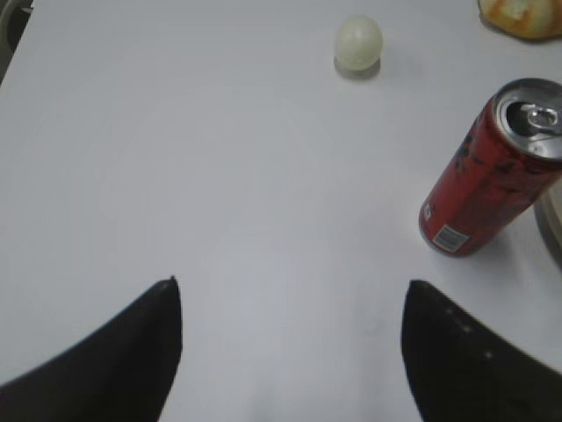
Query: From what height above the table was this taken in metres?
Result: About 0.318m
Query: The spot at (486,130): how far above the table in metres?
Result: About 0.127m
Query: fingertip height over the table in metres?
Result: About 0.197m
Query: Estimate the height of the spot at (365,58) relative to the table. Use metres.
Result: About 0.024m
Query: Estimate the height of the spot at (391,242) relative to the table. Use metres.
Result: About 0.000m
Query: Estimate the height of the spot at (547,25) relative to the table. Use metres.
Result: About 0.020m
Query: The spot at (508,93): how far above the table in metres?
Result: About 0.136m
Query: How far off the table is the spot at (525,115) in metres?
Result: About 0.136m
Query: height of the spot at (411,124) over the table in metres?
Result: About 0.000m
